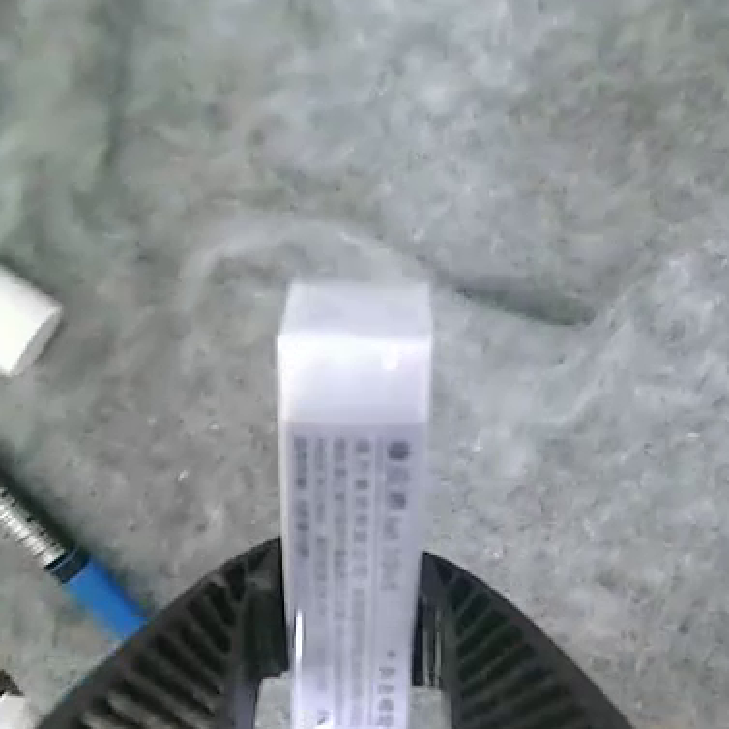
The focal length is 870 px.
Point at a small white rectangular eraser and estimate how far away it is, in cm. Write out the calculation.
Position in the image: (352, 492)
Opposite edges: (281, 516), (420, 516)
Size in the image = 420 − 281 = 139 px
True size ≈ 1.8 cm
Depth = focal length × true size / size in the image = 870 × 1.8 / 139 = 11.3 cm
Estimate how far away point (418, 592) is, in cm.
12.8
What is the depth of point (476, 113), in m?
0.19
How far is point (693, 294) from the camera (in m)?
0.20
